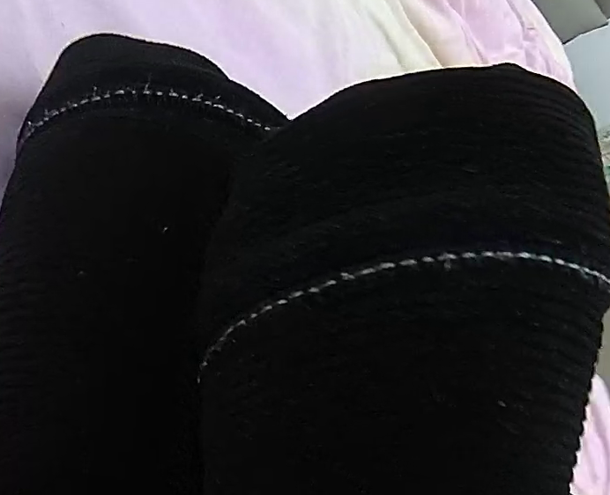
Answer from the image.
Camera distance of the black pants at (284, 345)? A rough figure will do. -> 0.09 m
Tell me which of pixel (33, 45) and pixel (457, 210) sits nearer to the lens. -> pixel (457, 210)
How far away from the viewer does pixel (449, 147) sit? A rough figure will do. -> 0.09 m
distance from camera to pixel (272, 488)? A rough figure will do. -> 0.08 m
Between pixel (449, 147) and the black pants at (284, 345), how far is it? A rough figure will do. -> 0.04 m
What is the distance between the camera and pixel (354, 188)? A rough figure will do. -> 0.09 m
